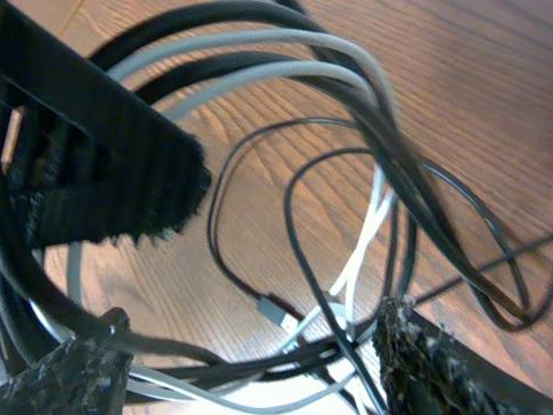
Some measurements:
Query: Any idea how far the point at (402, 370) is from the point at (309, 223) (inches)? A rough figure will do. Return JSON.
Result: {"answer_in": 10}
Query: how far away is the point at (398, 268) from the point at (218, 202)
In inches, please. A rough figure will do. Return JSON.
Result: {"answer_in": 7}
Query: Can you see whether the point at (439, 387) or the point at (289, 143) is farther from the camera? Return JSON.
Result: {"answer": "point at (289, 143)"}
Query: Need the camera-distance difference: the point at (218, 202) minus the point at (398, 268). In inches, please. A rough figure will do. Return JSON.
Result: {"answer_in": 4}
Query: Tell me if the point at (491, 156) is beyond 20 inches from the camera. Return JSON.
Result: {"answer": false}
